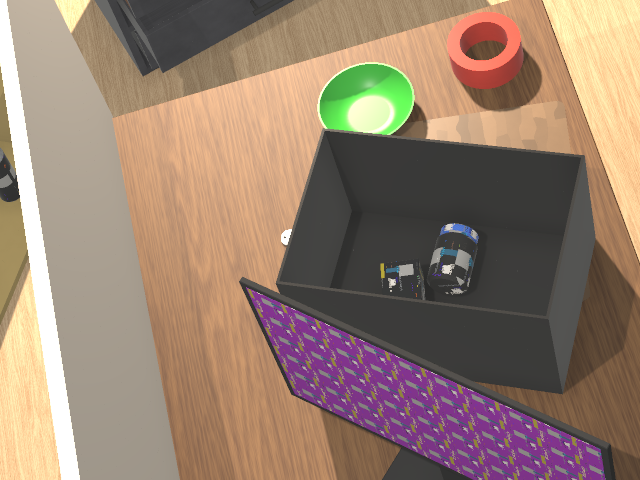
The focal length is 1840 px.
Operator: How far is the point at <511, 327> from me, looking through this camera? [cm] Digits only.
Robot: 246
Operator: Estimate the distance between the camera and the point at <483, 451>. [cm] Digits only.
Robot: 232
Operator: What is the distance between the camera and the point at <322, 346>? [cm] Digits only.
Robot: 233
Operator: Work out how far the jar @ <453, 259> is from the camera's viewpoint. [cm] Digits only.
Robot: 267
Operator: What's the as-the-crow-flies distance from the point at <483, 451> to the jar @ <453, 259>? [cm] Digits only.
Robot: 42
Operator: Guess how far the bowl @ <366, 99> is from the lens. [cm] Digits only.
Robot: 293
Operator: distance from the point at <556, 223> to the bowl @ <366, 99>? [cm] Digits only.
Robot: 41
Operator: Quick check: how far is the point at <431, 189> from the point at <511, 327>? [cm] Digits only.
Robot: 33
